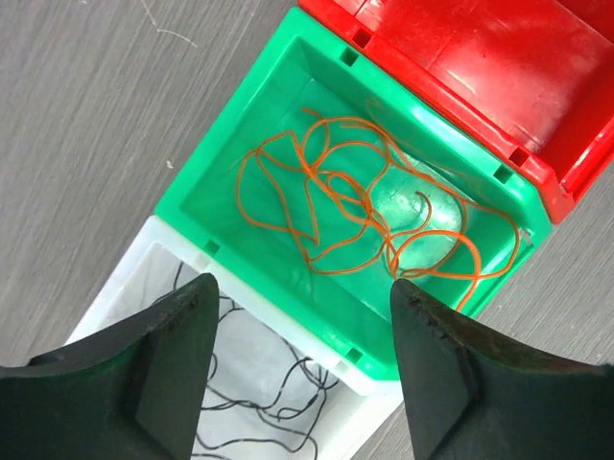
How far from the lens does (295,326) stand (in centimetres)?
20.8

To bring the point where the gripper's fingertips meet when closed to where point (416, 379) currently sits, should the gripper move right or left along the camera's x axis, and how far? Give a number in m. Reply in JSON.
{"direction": "right", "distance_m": 0.031}

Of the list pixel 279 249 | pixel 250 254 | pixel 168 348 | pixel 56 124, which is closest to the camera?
pixel 168 348

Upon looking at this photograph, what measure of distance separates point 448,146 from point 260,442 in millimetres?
244

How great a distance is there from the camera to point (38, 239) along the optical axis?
11.85 inches

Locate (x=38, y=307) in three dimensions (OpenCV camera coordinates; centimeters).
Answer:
(-20.1, 5.8, 30.9)

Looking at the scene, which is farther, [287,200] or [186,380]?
[287,200]

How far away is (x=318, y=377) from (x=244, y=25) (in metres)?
0.24

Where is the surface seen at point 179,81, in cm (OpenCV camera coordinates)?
(-8.4, -9.8, 27.5)

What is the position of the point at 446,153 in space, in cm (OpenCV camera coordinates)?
(6.8, -3.7, 20.0)

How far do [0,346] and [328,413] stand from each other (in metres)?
0.26

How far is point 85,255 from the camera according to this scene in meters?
0.30

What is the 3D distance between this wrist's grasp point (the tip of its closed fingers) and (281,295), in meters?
0.06

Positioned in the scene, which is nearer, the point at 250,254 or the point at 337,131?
the point at 250,254

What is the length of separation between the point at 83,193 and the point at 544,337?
0.33 meters

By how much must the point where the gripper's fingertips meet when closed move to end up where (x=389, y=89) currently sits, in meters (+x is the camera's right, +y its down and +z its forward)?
(0.039, -0.083, 0.039)

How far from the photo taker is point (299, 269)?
0.25 m

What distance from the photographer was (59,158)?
29.1 cm

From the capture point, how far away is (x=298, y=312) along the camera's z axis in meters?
0.21

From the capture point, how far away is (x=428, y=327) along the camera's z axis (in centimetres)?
10.0

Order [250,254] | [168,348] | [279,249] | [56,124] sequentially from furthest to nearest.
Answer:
1. [56,124]
2. [279,249]
3. [250,254]
4. [168,348]

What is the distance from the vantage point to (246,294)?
20.9 centimetres

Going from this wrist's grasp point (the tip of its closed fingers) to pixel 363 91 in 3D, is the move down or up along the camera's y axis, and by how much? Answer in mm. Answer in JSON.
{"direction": "up", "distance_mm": 86}

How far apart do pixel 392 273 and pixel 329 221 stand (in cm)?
5.4

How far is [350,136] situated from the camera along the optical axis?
26.5cm

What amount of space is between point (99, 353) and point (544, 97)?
10.84 inches
